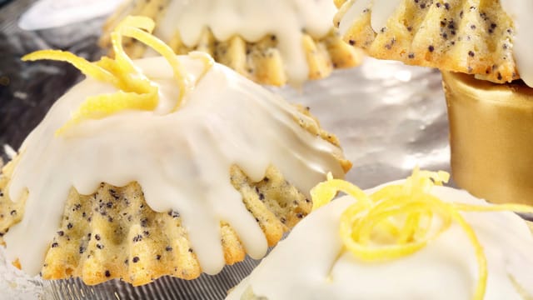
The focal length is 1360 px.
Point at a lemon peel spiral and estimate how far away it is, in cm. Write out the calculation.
Location: (122, 74)
Edge pixels: (23, 59), (210, 57)
Span in pixels = sqrt((210 - 23)**2 + (59 - 57)**2) = 187 px
True span ~ 4.3 cm
Depth = focal length * true span / span in pixels = 1360 * 4.3 / 187 = 31.3 cm
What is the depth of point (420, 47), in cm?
29.7
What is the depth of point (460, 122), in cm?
32.1
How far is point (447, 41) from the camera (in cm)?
29.8
